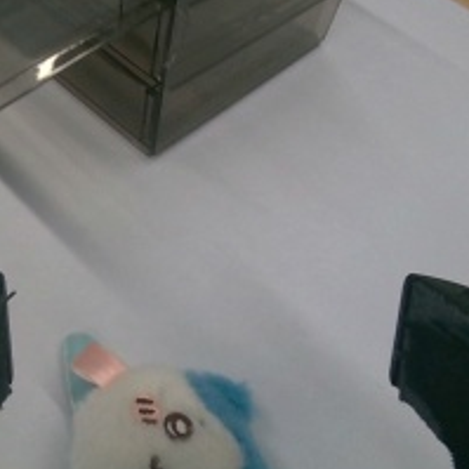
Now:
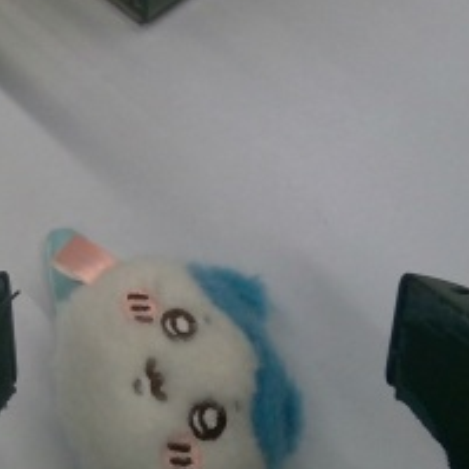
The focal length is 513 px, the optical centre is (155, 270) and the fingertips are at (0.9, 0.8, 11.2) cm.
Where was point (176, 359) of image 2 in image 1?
[175, 457]
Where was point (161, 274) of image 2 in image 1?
[164, 381]
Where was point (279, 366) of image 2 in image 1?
[262, 464]
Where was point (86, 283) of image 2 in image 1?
[99, 387]
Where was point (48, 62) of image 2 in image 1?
[69, 186]
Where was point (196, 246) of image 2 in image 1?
[194, 355]
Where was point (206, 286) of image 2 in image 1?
[201, 392]
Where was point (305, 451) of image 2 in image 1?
out of view
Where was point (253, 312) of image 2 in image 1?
[240, 415]
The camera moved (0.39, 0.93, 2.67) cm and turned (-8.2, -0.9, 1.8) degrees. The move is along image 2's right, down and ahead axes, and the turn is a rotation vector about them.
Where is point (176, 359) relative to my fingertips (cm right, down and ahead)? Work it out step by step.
Same point in image 1: (175, 457)
Lens distortion: small
With the camera's turn undone = (175, 457) rotated by (8.2, 0.9, -1.8) degrees = (187, 377)
Shift in y = 377 - 359 = 18 px
Pixels from centre = 377 - 270 = 107 px
Depth = (focal length * move down - pixels from centre * move ahead) / shift = (513 * 0.93 - 107 * 2.67) / 18 = (477.09 - 285.69) / 18 = 191.4 / 18 = 10.6 cm
Right of the camera = (x - centre x) * depth / focal length = (176 - 155) * 10.6 / 513 = 0.4 cm
Down from the camera = (y - centre y) * depth / focal length = (359 - 270) * 10.6 / 513 = 1.8 cm
From the fingertips = (right, down, depth) - fingertips = (0.4, 1.8, 10.6) - (0.9, 0.8, 11.2) = (-0.5, 1.0, -0.6) cm
Between the fingers? yes
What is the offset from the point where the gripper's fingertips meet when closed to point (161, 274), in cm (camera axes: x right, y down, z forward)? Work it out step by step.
Same point in image 1: (164, 381)
Lens distortion: small
With the camera's turn undone = (164, 381) rotated by (8.2, 0.9, -1.8) degrees = (174, 306)
Shift in y = 306 - 274 = 32 px
Pixels from centre = 306 - 270 = 36 px
Depth = (focal length * move down - pixels from centre * move ahead) / shift = (513 * 0.93 - 36 * 2.67) / 32 = (477.09 - 96.12) / 32 = 380.97 / 32 = 11.9 cm
Right of the camera = (x - centre x) * depth / focal length = (161 - 155) * 11.9 / 513 = 0.1 cm
Down from the camera = (y - centre y) * depth / focal length = (274 - 270) * 11.9 / 513 = 0.1 cm
From the fingertips = (right, down, depth) - fingertips = (0.1, 0.1, 11.9) - (0.9, 0.8, 11.2) = (-0.8, -0.7, 0.7) cm
Between the fingers? maybe
